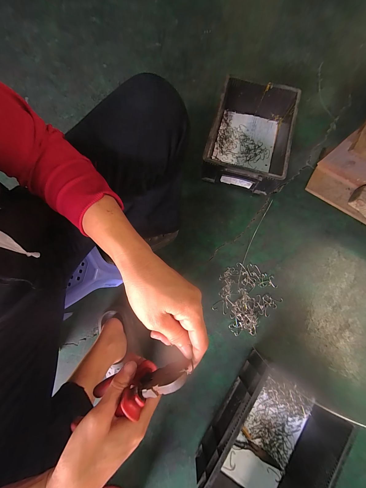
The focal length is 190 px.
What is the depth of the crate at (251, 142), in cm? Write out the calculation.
Endpoints: (271, 83), (252, 192)
Real size ≈ 37.5 cm
Size in pixels = √((271 - 252)² + (192 - 83)²) = 111 px
Depth = focal length × real size / size in pixels = 190 × 37.5 / 111 = 64.2 cm
